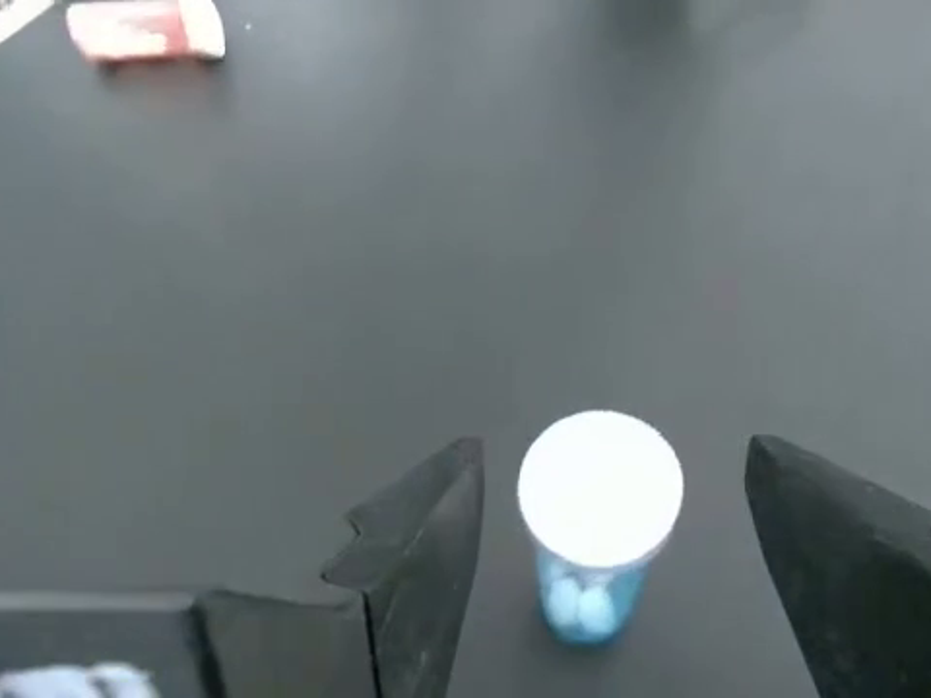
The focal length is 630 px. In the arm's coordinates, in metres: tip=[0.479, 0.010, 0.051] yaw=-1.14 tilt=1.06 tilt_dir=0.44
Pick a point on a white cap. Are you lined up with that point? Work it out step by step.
White cap: pixel (600, 485)
Going straight down, the gripper lands at: (613, 459)
Gap right in the image ≈ -0.003 m
Gap up in the image ≈ -0.005 m
Image right, in the arm's axes = (cos(yaw), sin(yaw)) = (cos(-1.14), sin(-1.14)) = (0.418, -0.909)
Image up, in the arm's axes = (-sin(yaw), cos(yaw)) = (0.909, 0.418)
Move = gap right × image right + gap up × image up = -0.003 × (0.418, -0.909) + (-0.005) × (0.909, 0.418) = (-0.006, 0.001) m
Target = tip + move = (0.479, 0.010) + (-0.006, 0.001) = (0.473, 0.011) m
Distance to move = √((-0.006)² + 0.001²) = 0.006 m
Lined up (within 0.02 m)? 0.006 < 0.02, so yes
